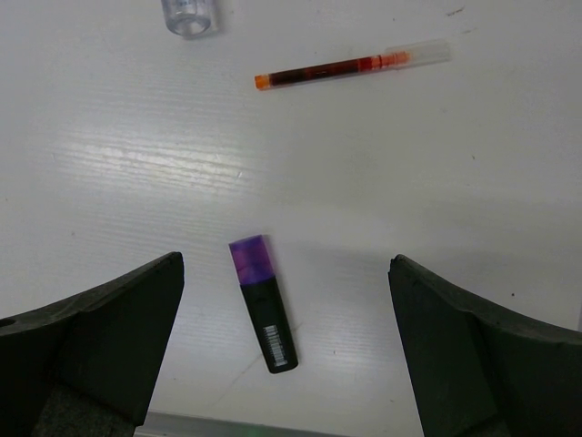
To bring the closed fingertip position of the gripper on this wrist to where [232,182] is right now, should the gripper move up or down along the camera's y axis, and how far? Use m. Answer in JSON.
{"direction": "up", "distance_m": 0.044}

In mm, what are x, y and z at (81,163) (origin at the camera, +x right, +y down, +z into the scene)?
(-170, -41, 275)

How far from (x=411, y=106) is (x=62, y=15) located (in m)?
0.273

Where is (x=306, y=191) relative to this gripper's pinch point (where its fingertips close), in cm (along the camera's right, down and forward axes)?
(1.2, -3.7, 12.0)

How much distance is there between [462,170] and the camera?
263 mm

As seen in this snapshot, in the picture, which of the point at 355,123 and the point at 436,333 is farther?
the point at 355,123

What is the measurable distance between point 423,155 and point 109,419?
0.243 m

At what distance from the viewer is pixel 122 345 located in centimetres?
9.9

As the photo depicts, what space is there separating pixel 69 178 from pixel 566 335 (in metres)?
0.316

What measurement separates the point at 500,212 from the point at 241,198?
19.4 centimetres

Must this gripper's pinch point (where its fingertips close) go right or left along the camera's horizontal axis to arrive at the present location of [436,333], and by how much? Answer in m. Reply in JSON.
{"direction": "right", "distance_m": 0.044}

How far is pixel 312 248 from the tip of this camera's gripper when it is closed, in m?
0.123

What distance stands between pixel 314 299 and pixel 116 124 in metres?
0.203

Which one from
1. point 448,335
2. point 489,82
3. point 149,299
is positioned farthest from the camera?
point 489,82

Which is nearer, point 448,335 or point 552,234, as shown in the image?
point 448,335

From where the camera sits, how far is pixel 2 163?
27.8cm

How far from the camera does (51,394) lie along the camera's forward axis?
0.071 meters

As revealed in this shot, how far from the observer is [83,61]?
0.270 metres

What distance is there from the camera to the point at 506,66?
0.257 meters

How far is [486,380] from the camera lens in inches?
2.82

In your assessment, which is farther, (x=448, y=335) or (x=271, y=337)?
(x=271, y=337)

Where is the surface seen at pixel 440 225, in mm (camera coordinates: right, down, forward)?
(106, 7, 266)

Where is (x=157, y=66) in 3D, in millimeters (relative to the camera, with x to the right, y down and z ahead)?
(-107, -113, 268)

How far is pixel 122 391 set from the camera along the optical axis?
9.9cm

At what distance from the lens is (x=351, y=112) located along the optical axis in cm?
26.4

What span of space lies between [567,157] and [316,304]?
215mm

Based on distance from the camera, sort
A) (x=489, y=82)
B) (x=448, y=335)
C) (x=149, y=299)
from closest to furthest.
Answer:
1. (x=448, y=335)
2. (x=149, y=299)
3. (x=489, y=82)
